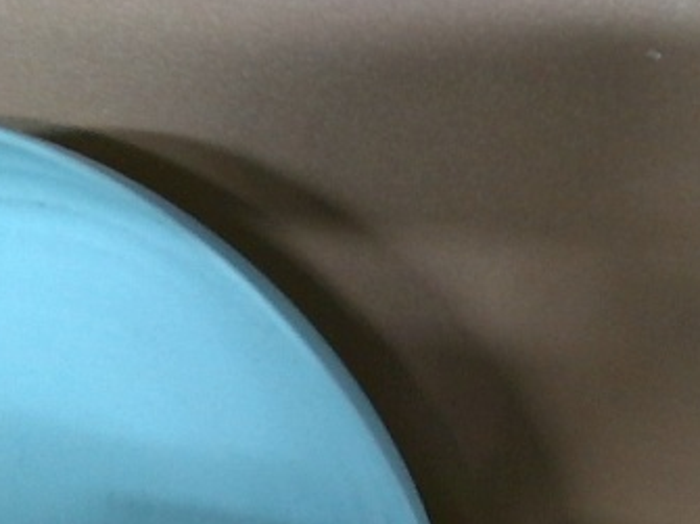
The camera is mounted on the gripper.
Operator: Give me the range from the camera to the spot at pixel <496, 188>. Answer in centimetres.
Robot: Maybe 13.8 centimetres.
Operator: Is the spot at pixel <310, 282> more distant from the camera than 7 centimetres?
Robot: Yes
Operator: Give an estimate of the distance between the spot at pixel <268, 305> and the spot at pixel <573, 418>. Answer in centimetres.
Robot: roughly 5.9 centimetres
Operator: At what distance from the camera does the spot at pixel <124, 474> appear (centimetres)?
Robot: It's roughly 17.8 centimetres from the lens.
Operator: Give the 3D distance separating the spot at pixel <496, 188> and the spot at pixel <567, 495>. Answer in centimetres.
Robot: I get 5.9 centimetres.
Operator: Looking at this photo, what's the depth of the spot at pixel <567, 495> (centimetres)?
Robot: It's roughly 14.5 centimetres from the lens.
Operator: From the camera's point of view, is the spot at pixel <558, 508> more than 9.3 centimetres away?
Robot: Yes
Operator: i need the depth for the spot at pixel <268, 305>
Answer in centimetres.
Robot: 15.0 centimetres, roughly.
